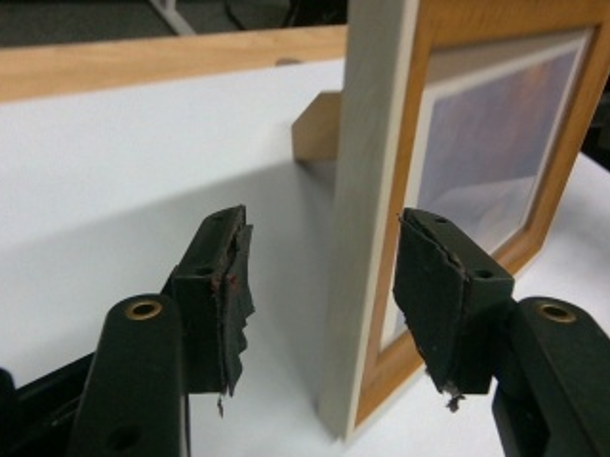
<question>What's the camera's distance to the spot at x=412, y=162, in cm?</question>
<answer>15.3 cm</answer>
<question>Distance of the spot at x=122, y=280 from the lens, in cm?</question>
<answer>22.3 cm</answer>
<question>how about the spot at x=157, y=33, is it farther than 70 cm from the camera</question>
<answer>yes</answer>
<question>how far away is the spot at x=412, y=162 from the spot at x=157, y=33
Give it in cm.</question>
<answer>172.2 cm</answer>
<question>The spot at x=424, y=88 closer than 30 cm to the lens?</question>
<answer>yes</answer>
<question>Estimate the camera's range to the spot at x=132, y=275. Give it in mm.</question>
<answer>227 mm</answer>
